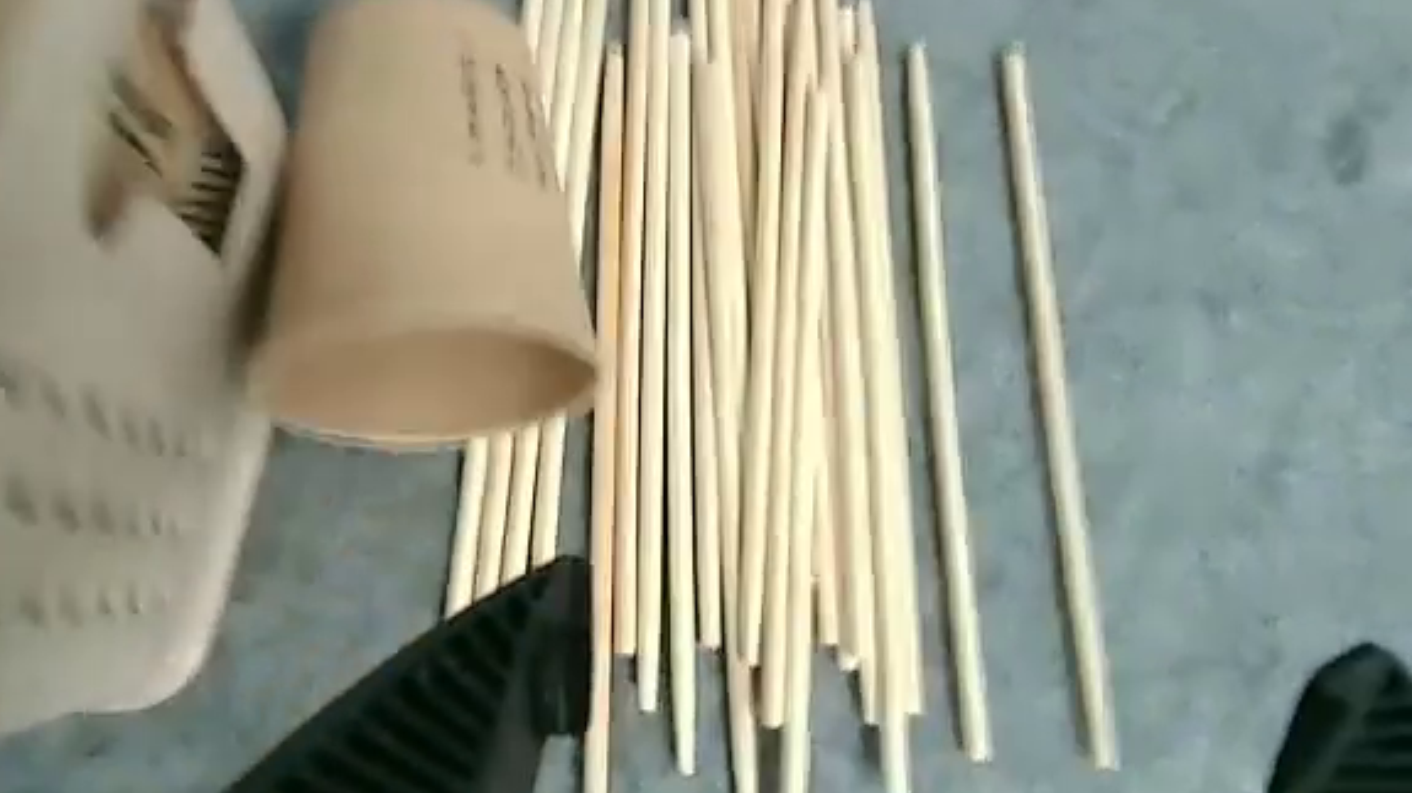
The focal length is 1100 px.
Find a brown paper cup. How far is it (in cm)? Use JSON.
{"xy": [428, 317], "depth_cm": 20.3}
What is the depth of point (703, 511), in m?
0.27
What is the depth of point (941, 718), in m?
0.27
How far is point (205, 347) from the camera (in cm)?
21.4
